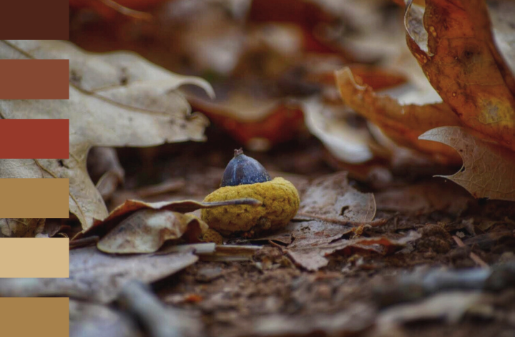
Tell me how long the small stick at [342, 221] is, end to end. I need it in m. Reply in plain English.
The longest side of the small stick at [342, 221] is approximately 0.023 m.
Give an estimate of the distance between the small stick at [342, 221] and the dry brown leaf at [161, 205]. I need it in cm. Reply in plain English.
Going straight from the small stick at [342, 221] to the dry brown leaf at [161, 205] covers 4.8 cm.
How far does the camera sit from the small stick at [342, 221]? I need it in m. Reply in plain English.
In camera coordinates, the small stick at [342, 221] has a depth of 0.173 m.
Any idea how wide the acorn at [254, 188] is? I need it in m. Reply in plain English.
For the acorn at [254, 188], the width is 0.024 m.
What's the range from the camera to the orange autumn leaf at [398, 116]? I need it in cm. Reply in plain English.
The orange autumn leaf at [398, 116] lies at roughly 19.7 cm from the camera.
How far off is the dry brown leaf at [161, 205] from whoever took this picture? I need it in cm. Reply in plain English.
The range from the camera to the dry brown leaf at [161, 205] is 15.2 cm.
